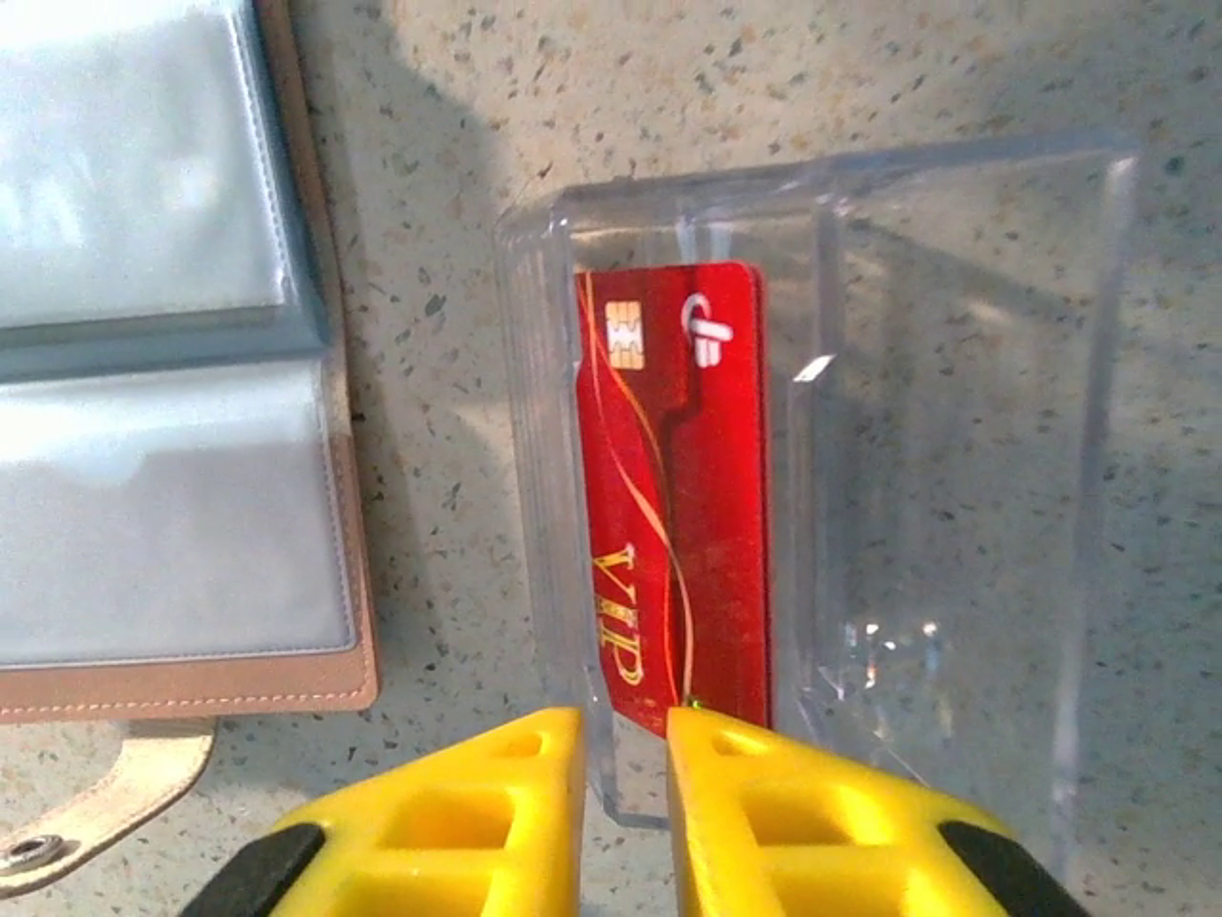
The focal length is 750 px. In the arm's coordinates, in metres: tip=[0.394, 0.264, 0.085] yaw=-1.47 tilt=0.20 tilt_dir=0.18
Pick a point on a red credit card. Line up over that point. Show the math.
Red credit card: at (678, 554)
Going straight down, the gripper lands at: (626, 622)
Error right in the image ~ 0.008 m
Error up in the image ~ 0.014 m
Image right, in the arm's axes = (cos(yaw), sin(yaw)) = (cos(-1.47), sin(-1.47)) = (0.101, -0.995)
Image up, in the arm's axes = (-sin(yaw), cos(yaw)) = (0.995, 0.101)
Move = error right * image right + error up * image up = 0.008 * (0.101, -0.995) + 0.014 * (0.995, 0.101) = (0.015, -0.007) m
Goal = tip + move = (0.394, 0.264) + (0.015, -0.007) = (0.409, 0.257) m
Distance to move = sqrt(0.015**2 + (-0.007)**2) = 0.017 m
Lined up before moving (within 0.02 m)? 0.017 < 0.02, so yes
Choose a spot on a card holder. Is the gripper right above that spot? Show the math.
Card holder: at (172, 383)
Going straight down, the gripper lands at: (626, 622)
Error right in the image ~ -0.090 m
Error up in the image ~ 0.037 m
Image right, in the arm's axes = (cos(yaw), sin(yaw)) = (cos(-1.47), sin(-1.47)) = (0.101, -0.995)
Image up, in the arm's axes = (-sin(yaw), cos(yaw)) = (0.995, 0.101)
Move = error right * image right + error up * image up = -0.090 * (0.101, -0.995) + 0.037 * (0.995, 0.101) = (0.028, 0.093) m
Goal = tip + move = (0.394, 0.264) + (0.028, 0.093) = (0.422, 0.357) m
Distance to move = sqrt(0.028**2 + 0.093**2) = 0.097 m
Lined up (within 0.02 m)? 0.097 >= 0.02, so no
